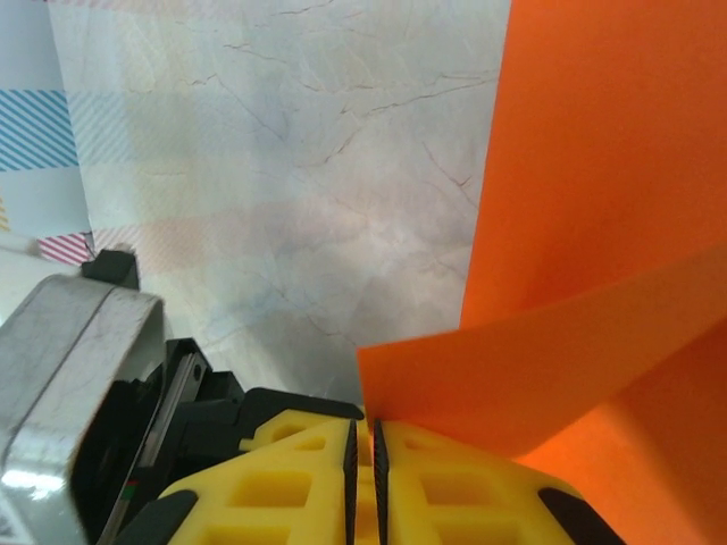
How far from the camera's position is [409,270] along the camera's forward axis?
13.4 centimetres

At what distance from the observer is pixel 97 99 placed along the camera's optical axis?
0.37m

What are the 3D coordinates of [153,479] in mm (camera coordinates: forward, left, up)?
(122, 56, -57)

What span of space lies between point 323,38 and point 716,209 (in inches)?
4.53

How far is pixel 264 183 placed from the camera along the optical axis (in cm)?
18.8

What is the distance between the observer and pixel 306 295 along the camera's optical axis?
7.26 inches

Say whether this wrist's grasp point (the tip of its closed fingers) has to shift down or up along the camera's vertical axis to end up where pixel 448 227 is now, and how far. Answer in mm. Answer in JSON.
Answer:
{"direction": "up", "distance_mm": 47}

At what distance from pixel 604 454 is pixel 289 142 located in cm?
13.9

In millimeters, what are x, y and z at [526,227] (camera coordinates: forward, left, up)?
(100, -38, 10)

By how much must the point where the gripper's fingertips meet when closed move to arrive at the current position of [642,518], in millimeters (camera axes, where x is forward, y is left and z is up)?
(0, -58, -16)

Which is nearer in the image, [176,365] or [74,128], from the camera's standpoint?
[176,365]

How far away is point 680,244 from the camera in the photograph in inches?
3.02

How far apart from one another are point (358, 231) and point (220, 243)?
117 mm

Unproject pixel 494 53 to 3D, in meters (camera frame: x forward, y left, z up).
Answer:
(0.097, -0.030, 0.048)

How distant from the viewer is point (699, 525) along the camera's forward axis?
86mm

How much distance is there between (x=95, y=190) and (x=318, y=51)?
1.343 feet

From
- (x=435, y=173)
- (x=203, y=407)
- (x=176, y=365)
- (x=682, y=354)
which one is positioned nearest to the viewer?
(x=682, y=354)

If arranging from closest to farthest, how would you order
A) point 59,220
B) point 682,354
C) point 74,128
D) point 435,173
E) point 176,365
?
point 682,354 → point 435,173 → point 176,365 → point 74,128 → point 59,220

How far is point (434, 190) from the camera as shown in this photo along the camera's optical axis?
0.12 m

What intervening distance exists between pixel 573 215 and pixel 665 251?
0.02 meters

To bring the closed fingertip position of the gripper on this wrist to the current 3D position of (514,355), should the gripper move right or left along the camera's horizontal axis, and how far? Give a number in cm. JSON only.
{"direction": "right", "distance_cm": 2.4}

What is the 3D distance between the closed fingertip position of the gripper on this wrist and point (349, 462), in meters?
0.02

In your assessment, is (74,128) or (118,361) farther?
(74,128)

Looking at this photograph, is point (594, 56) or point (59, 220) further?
point (59, 220)

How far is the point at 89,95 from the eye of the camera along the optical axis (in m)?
0.39

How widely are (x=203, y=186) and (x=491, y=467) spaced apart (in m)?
0.21

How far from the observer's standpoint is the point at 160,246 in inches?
12.95
